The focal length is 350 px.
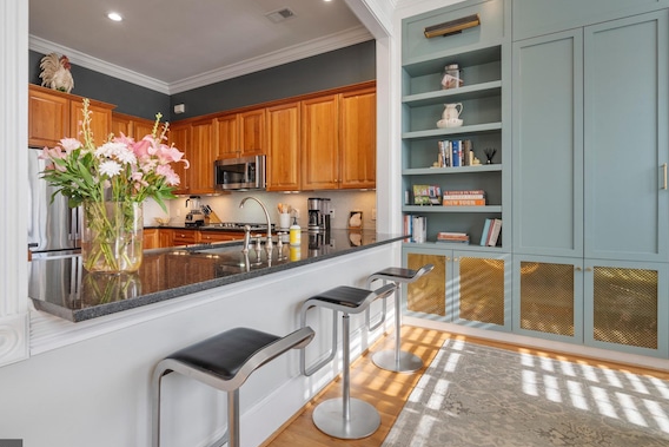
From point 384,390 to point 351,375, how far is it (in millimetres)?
272

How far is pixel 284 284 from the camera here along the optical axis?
1849mm

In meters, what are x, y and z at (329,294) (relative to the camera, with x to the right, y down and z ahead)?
(-0.03, 0.39, 1.93)

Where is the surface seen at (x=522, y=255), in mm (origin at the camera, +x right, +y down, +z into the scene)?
(1542, 259, 2960)

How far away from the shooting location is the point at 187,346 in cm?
129

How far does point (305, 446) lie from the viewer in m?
1.70

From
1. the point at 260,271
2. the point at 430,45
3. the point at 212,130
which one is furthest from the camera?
the point at 212,130

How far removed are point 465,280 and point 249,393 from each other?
2.20 m

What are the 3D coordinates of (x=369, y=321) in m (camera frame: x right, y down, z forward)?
(0.27, 0.78, 2.82)

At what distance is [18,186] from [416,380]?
2.31 m

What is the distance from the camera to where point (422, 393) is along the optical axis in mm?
2192

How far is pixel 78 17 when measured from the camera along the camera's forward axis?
3.31 metres

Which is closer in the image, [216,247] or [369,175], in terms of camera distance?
[216,247]

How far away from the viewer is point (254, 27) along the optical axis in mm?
3645

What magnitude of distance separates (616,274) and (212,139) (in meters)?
4.53

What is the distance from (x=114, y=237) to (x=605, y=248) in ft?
10.4

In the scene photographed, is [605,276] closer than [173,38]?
Yes

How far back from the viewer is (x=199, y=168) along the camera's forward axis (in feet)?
15.8

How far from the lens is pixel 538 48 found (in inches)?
113

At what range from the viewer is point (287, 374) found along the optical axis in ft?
6.24

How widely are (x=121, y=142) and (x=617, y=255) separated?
3.22m

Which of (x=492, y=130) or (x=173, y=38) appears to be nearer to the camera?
(x=492, y=130)

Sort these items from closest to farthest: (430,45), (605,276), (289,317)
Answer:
(289,317) → (605,276) → (430,45)
